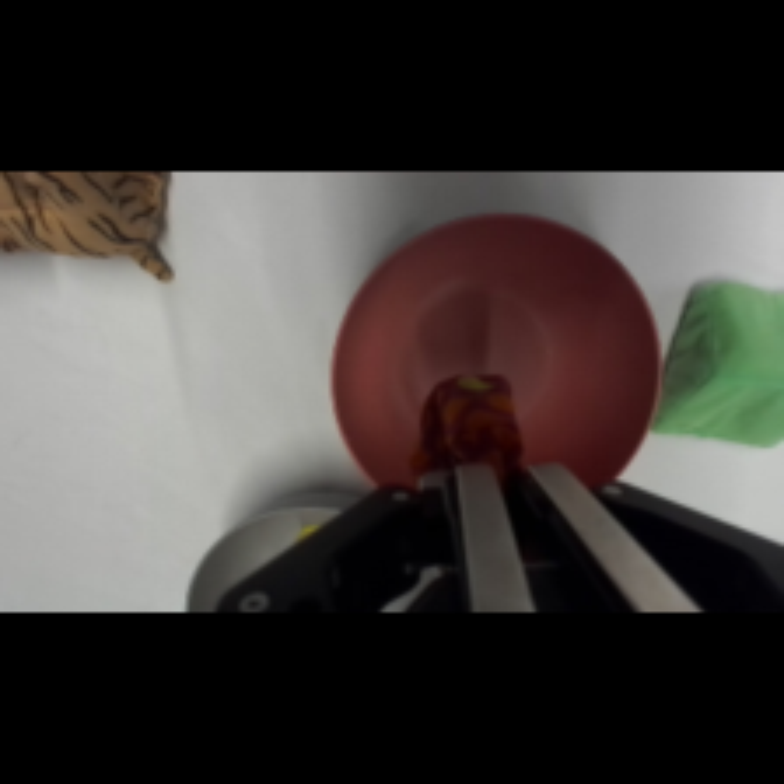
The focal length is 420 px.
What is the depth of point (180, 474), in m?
0.32
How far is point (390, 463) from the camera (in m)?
0.26
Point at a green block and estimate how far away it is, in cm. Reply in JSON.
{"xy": [726, 362], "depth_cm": 22.7}
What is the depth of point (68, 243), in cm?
23.7
